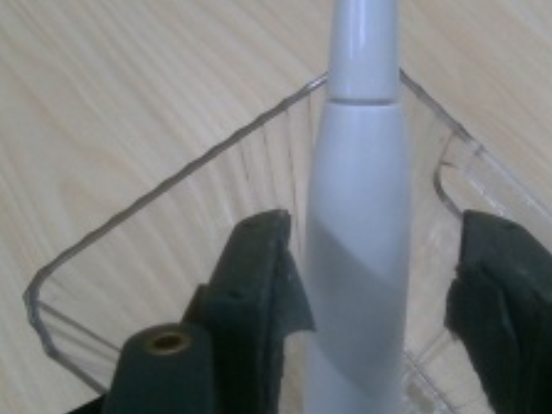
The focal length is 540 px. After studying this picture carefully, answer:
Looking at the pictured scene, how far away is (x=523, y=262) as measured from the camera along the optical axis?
0.253 feet

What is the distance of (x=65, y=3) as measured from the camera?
29.3cm

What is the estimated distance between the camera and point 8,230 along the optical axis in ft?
0.762

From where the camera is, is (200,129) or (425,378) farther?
(200,129)

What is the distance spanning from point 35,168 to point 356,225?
198 millimetres

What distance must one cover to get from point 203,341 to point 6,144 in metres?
0.221

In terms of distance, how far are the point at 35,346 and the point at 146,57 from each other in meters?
0.145

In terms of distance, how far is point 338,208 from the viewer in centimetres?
8.9

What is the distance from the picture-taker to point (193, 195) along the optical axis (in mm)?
234

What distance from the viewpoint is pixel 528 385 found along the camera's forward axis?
0.229 ft

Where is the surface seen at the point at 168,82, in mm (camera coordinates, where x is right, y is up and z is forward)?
(-51, 60, 267)

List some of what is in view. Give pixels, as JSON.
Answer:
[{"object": "toothbrush", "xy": [363, 144]}]

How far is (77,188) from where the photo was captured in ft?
0.789

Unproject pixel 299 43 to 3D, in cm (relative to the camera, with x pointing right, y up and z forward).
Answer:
(1.3, 8.4, 27.6)

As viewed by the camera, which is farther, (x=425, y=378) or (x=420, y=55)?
(x=420, y=55)

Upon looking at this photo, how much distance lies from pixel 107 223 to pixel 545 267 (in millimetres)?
189

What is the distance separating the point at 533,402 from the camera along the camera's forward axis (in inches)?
2.73
